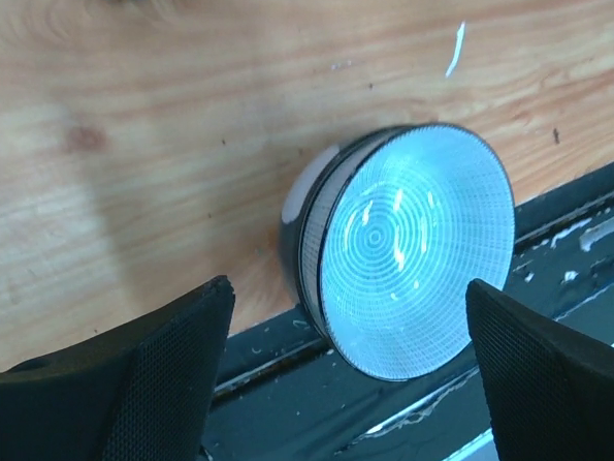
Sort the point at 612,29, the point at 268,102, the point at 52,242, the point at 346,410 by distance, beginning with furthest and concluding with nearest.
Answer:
the point at 612,29 > the point at 346,410 > the point at 268,102 > the point at 52,242

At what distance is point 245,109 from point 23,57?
93 mm

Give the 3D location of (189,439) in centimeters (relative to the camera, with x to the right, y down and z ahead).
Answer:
(-3.0, 5.3, 11.6)

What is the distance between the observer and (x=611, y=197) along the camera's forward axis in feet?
1.10

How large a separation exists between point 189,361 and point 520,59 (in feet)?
0.91

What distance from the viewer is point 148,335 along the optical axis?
9.7cm

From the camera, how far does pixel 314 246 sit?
0.16 m

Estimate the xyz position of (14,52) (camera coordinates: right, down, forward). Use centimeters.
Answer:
(-11.9, -7.3, 19.3)

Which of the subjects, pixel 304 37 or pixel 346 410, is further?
pixel 346 410

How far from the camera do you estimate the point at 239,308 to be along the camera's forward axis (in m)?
0.24

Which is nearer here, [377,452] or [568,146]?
[377,452]

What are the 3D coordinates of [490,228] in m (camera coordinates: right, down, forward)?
(0.089, -0.001, 0.209)

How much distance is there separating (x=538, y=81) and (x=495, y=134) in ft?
0.17

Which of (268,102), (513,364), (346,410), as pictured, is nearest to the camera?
(513,364)

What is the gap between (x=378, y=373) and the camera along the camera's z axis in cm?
18.5

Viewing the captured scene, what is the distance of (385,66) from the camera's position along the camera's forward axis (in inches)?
9.81

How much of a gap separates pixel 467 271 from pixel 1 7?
0.23 m

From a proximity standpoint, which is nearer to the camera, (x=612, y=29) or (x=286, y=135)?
(x=286, y=135)

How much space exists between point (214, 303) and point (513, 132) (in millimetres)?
242

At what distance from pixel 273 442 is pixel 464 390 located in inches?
5.39

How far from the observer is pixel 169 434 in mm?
104

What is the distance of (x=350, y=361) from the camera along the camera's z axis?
6.87 inches

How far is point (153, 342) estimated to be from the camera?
0.10 meters
